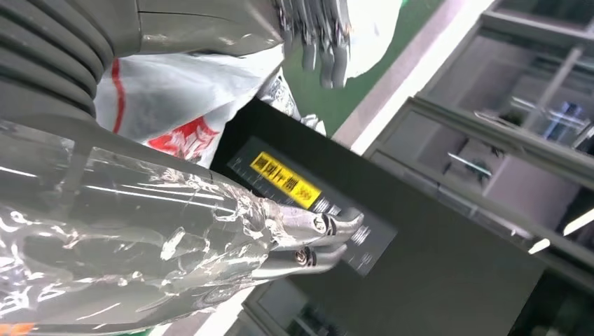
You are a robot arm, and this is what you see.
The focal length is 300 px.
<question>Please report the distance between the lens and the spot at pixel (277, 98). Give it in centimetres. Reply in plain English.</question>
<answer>Measured from the camera, the spot at pixel (277, 98) is 51.2 centimetres away.</answer>
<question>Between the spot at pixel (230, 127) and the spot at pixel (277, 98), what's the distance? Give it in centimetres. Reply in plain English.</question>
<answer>The spot at pixel (277, 98) lies at a distance from the spot at pixel (230, 127) of about 14.4 centimetres.</answer>
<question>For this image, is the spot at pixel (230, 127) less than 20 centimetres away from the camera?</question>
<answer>no</answer>
